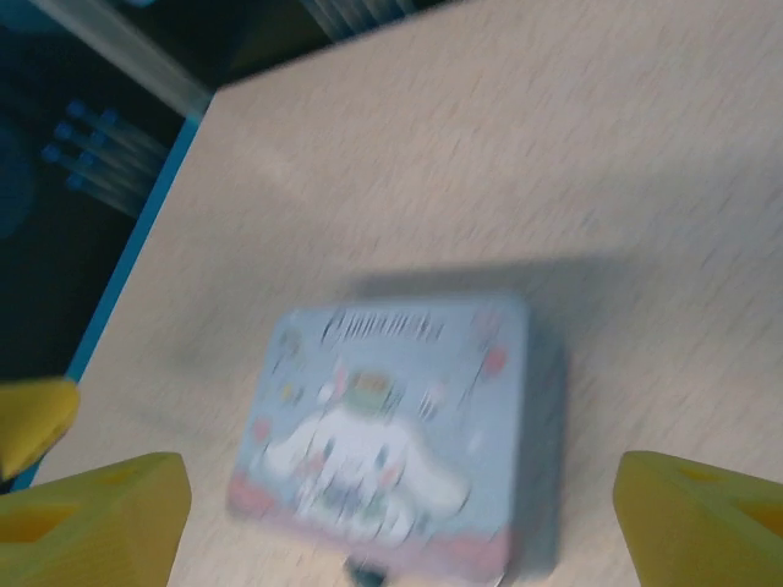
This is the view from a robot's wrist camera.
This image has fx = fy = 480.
Query: aim check on the pale blue rectangular cartoon-printed tin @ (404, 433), tolerance 40 millimeters
Reply YES or NO.
Result: NO
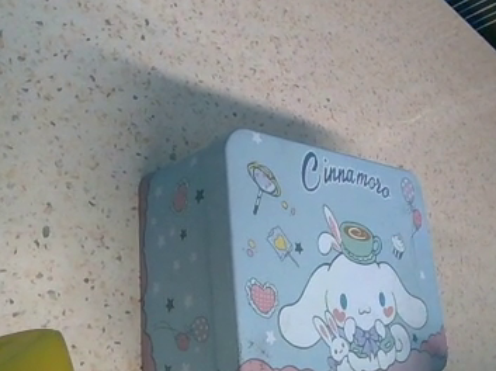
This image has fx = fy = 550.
Query: aim check on the pale blue cartoon-printed rectangular tin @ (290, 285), tolerance 47 millimeters
Reply YES or NO.
Result: NO
